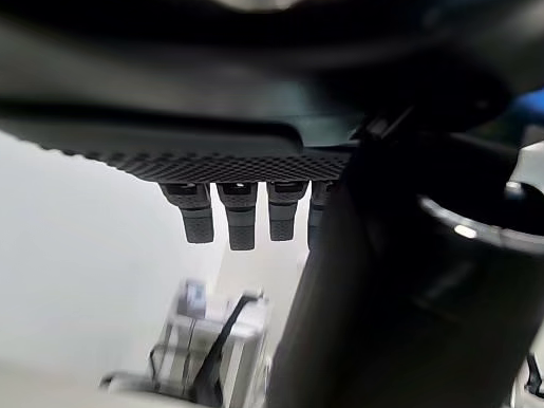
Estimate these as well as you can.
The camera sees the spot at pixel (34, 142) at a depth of 2.5 inches.
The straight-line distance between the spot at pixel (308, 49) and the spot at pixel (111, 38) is 1.1 inches.
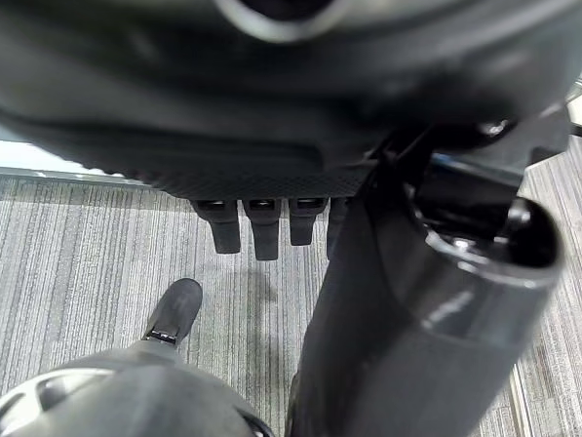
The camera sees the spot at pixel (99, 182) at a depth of 23.4 inches.
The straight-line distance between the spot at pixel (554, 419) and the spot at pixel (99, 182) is 43.6 inches.
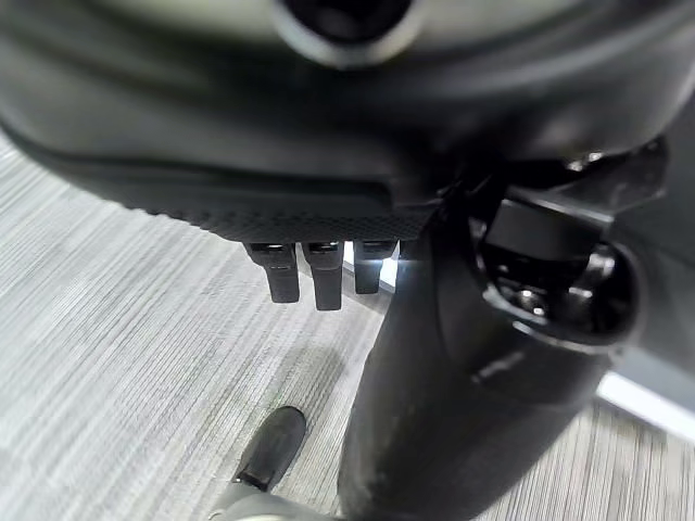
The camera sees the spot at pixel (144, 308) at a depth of 22.7 inches.
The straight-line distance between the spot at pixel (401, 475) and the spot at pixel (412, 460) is 0.3 inches.
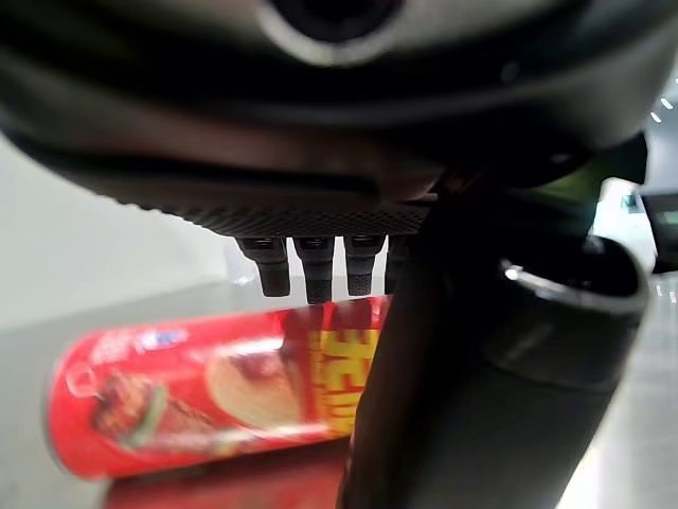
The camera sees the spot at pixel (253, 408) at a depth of 5.5 inches.
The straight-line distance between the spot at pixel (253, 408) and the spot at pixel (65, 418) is 3.0 inches.
